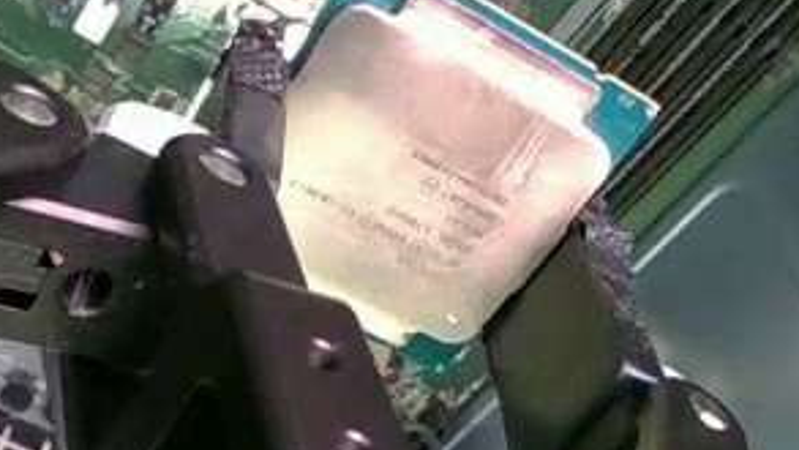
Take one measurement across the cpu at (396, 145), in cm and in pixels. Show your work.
Real size ≈ 4.2 cm
Opposite edges: (291, 82), (554, 241)
Size in pixels = √((554 − 291)² + (241 − 82)²) = 307 px
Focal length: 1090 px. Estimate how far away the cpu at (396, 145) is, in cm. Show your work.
Depth = focal length × real size / size in pixels = 1090 × 4.2 / 307 = 14.9 cm
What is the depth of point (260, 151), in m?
0.124
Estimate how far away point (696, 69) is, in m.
0.259
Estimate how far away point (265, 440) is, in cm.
7.6
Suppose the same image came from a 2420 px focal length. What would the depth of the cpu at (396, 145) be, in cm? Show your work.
Depth = focal length × real size / size in pixels = 2420 × 4.2 / 307 = 33.1 cm
